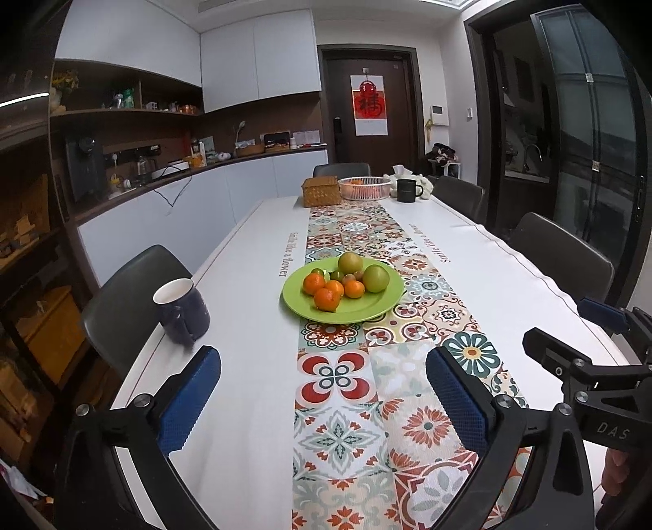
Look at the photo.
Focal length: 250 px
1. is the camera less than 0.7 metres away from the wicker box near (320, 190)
No.
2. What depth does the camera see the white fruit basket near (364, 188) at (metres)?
Around 1.022 metres.
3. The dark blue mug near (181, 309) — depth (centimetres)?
Approximately 34.3 centimetres.
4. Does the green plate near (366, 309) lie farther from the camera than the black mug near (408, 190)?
No.
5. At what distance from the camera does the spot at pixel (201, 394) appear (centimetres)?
The spot at pixel (201, 394) sits about 9.0 centimetres away.
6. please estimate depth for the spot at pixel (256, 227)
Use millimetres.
I'd say 876 millimetres.
